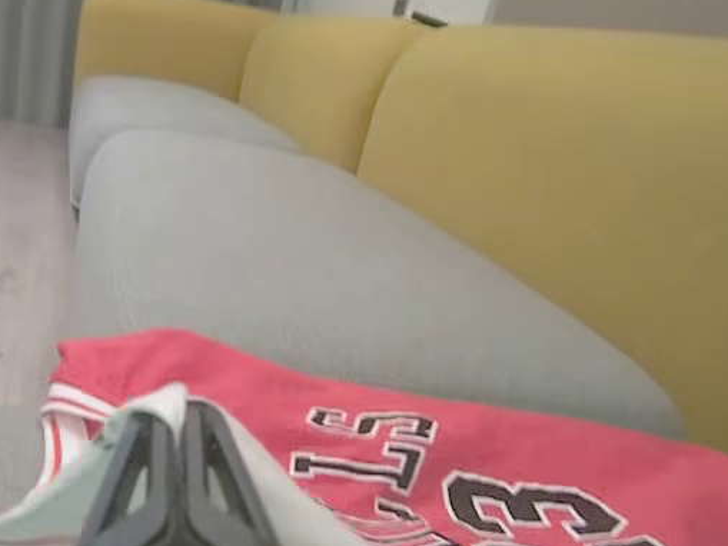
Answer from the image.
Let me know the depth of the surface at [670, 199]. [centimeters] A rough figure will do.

89cm

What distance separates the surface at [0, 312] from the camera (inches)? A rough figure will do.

48in

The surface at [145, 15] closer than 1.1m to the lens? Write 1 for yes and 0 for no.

0

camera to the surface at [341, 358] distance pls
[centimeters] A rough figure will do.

59cm

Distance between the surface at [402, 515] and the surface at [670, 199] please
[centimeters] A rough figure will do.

68cm

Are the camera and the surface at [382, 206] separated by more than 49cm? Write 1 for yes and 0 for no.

1

